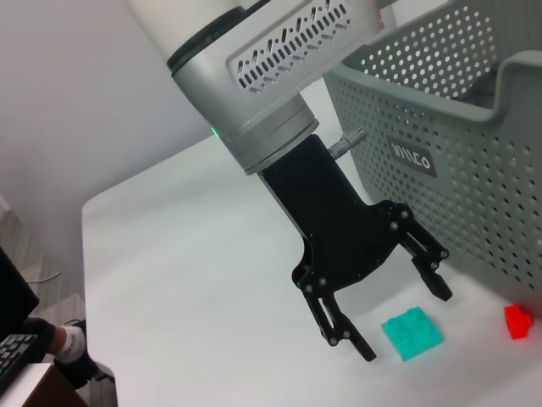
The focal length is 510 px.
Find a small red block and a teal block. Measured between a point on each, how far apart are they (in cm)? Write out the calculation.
Small red block: pixel (518, 320), depth ≈ 33.6 cm
Teal block: pixel (411, 331), depth ≈ 36.5 cm
Offset across the image ≈ 6.3 cm
Depth offset = 36.5 − 33.6 = 2.9 cm
Straight-line distance = √(offset across the image² + depth offset²) = √(6.3² + 2.9²) = 6.9 cm
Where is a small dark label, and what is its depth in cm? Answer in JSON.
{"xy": [417, 157], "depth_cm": 35.8}
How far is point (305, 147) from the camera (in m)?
0.280
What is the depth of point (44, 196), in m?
0.828
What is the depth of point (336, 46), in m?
0.256
